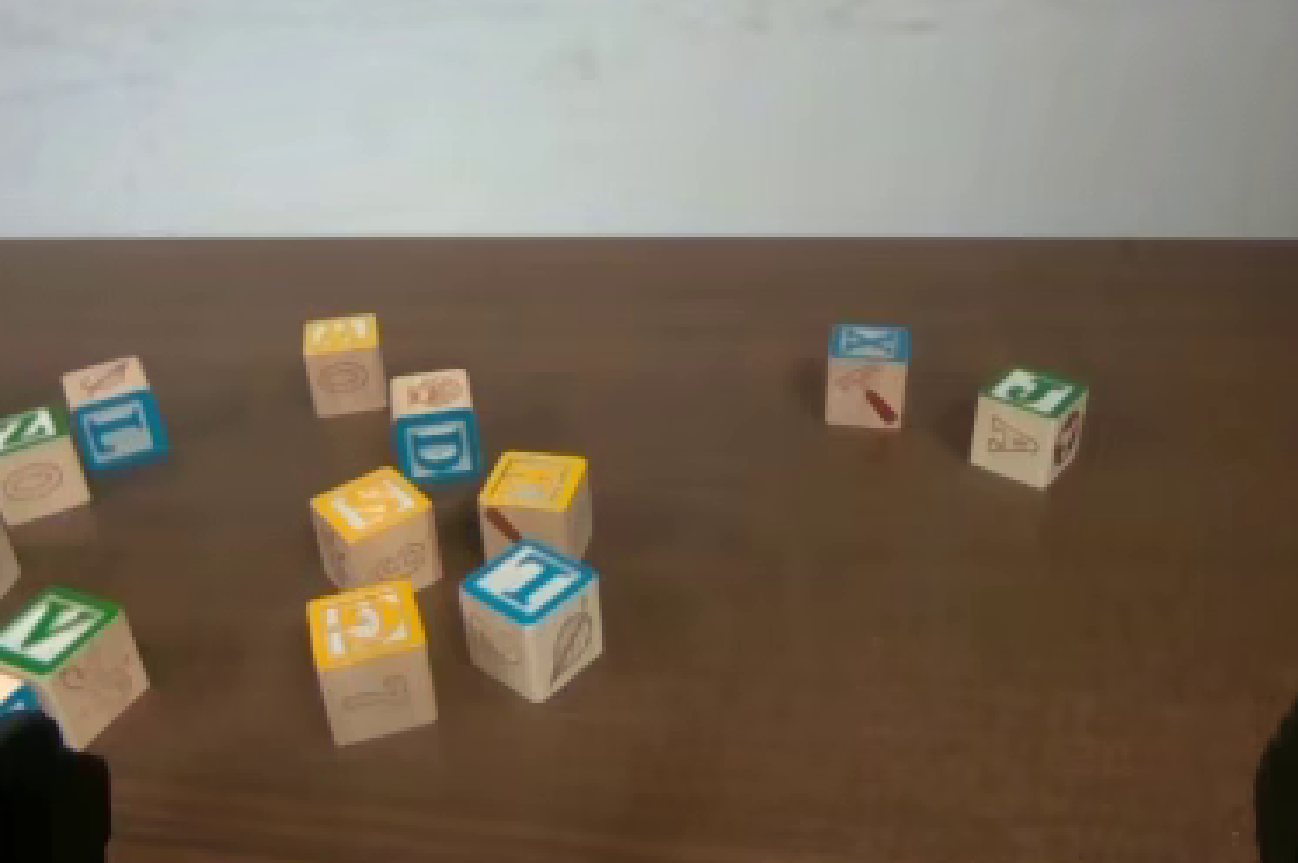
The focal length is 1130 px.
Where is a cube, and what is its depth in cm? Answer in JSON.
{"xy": [367, 628], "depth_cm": 31.7}
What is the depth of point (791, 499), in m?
0.414
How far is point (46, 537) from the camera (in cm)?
41.0
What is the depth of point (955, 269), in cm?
57.8
